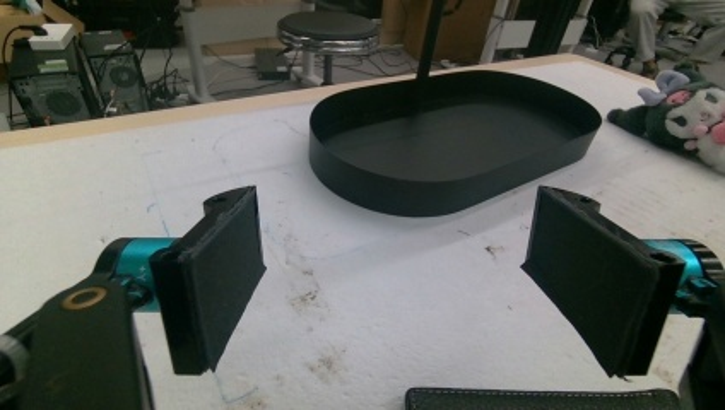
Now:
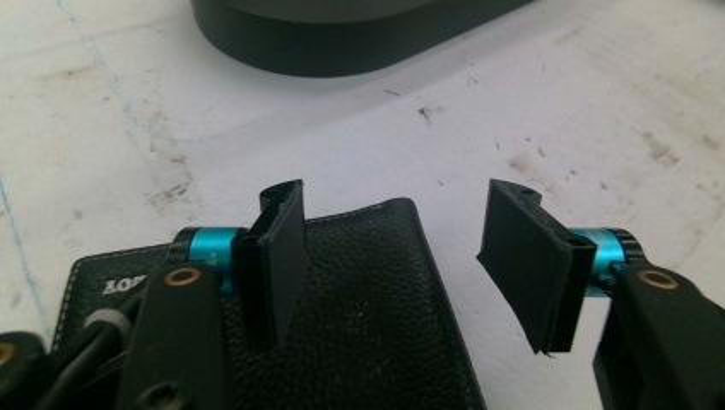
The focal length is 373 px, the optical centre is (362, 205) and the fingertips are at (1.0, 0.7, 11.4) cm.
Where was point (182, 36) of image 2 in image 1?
[301, 178]
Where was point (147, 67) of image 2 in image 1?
[279, 199]
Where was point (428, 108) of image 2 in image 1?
[492, 246]
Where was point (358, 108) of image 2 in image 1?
[438, 243]
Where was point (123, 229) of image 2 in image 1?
[273, 323]
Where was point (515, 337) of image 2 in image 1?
out of view
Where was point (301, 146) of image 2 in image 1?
[399, 268]
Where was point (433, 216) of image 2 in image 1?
[507, 334]
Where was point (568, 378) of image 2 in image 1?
out of view
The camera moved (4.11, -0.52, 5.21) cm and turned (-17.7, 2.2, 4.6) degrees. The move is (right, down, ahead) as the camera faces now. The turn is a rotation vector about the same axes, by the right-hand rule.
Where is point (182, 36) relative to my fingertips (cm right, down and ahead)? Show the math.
Same point in image 1: (301, 178)
Lens distortion: small
With the camera's turn undone = (301, 178) rotated by (17.7, -2.2, -4.6) degrees = (274, 61)
Shift in x = 274 - 182 = 92 px
Pixels from centre = 274 - 362 = -88 px
Depth = (focal length × move right - pixels from centre × move ahead) / shift = (373 × 4.11 - (-88) × 5.21) / 92 = (1533.03 - (-458.48)) / 92 = 1991.51 / 92 = 21.6 cm
Right of the camera ≈ -10.6 cm
Down from the camera ≈ -9.9 cm
From the fingertips = (right, down, depth) - fingertips = (-10.6, -9.9, 21.6) - (1.0, 0.7, 11.4) = (-11.6, -10.6, 10.2) cm
Between the fingers? no
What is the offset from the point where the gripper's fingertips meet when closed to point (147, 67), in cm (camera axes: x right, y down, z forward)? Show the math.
Same point in image 1: (279, 199)
Lens distortion: small
With the camera's turn undone = (279, 199) rotated by (17.7, -2.2, -4.6) degrees = (254, 87)
Shift in x = 254 - 147 = 107 px
Pixels from centre = 254 - 362 = -108 px
Depth = (focal length × move right - pixels from centre × move ahead) / shift = (373 × 4.11 - (-108) × 5.21) / 107 = (1533.03 - (-562.68)) / 107 = 2095.71 / 107 = 19.6 cm
Right of the camera ≈ -11.5 cm
Down from the camera ≈ -7.3 cm
From the fingertips = (right, down, depth) - fingertips = (-11.5, -7.3, 19.6) - (1.0, 0.7, 11.4) = (-12.5, -8.0, 8.2) cm
Between the fingers? no
